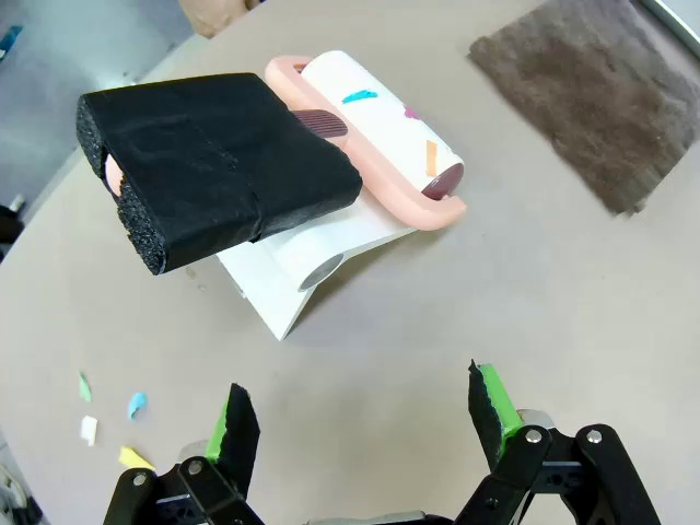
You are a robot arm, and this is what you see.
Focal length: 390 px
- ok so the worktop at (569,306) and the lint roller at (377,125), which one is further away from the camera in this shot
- the worktop
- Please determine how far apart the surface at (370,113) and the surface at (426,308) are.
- 11.8 cm
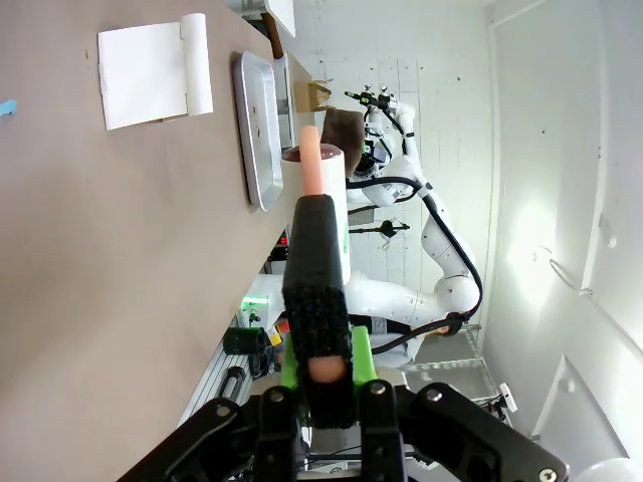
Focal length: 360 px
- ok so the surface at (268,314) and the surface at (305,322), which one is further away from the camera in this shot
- the surface at (268,314)
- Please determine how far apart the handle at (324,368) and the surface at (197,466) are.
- 5.4 cm
